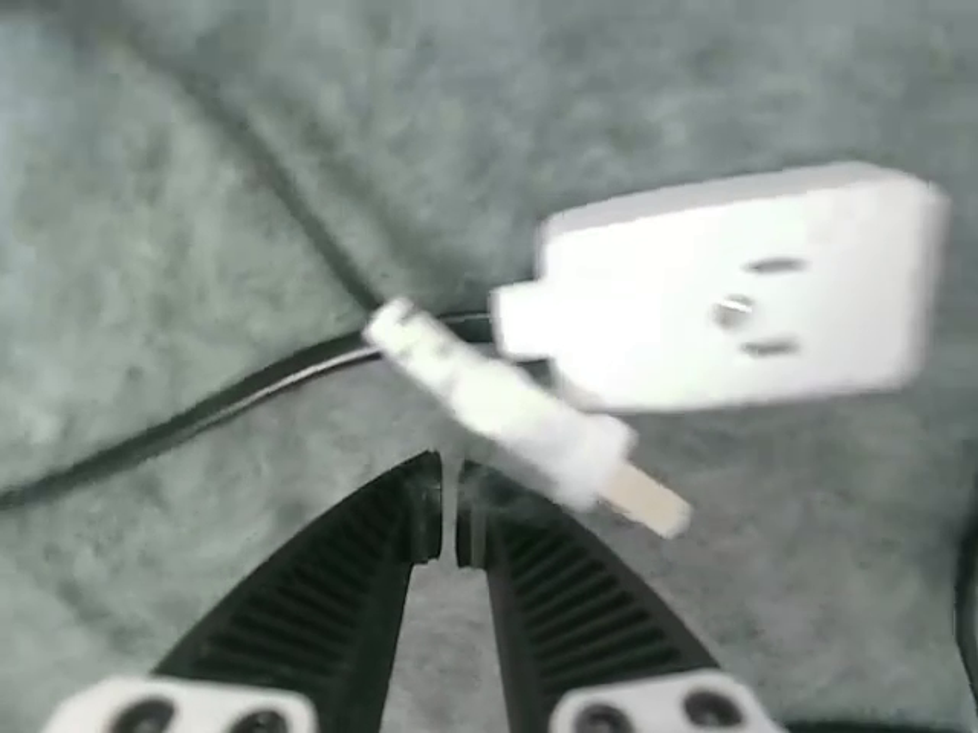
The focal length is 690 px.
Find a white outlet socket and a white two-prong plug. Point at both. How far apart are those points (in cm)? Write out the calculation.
White outlet socket: pixel (734, 290), depth ≈ 10.6 cm
White two-prong plug: pixel (506, 405), depth ≈ 10.6 cm
Offset in the image plane ≈ 3.9 cm
Depth offset = 10.6 - 10.6 = 0.0 cm
Total distance = sqrt(offset in the image plane^2 + depth offset^2) = sqrt(3.9^2 + 0.0^2) = 3.9 cm
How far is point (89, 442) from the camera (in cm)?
12.6
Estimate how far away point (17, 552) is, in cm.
13.4
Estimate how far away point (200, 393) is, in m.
0.123
